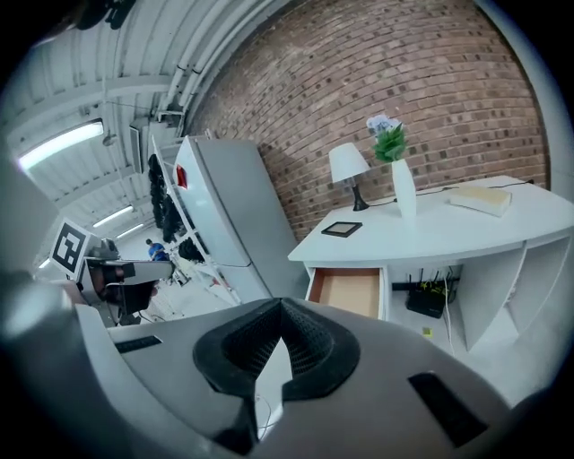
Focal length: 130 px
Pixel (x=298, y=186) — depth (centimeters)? Pixel (x=298, y=186) is at a depth of 102 cm.
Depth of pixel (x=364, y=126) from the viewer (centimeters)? Measured from the camera, pixel (x=364, y=126) is 61 cm away.
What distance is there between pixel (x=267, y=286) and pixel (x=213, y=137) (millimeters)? Measured point to point, pixel (x=267, y=286) and pixel (x=213, y=137) are 1561 mm apart.
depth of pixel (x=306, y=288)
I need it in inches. From the viewpoint of this photo, pixel (x=306, y=288) is 47 in away.
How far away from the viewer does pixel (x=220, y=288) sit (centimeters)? Measured from the camera, pixel (x=220, y=288) is 167 cm away.
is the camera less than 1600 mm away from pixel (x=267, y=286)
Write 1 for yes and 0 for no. 1
